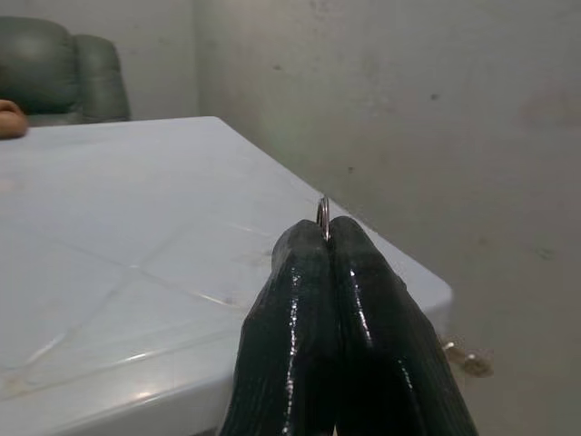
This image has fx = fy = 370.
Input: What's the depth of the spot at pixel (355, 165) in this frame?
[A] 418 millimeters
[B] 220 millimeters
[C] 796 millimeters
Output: [C] 796 millimeters
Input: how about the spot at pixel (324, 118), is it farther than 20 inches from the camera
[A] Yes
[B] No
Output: [A] Yes
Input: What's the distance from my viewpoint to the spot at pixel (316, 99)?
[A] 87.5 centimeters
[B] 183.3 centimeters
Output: [A] 87.5 centimeters
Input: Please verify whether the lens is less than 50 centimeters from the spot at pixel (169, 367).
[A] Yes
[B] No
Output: [A] Yes
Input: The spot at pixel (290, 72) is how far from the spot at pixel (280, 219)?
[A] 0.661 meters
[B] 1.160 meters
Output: [A] 0.661 meters
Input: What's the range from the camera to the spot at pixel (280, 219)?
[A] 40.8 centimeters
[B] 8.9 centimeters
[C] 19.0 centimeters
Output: [A] 40.8 centimeters
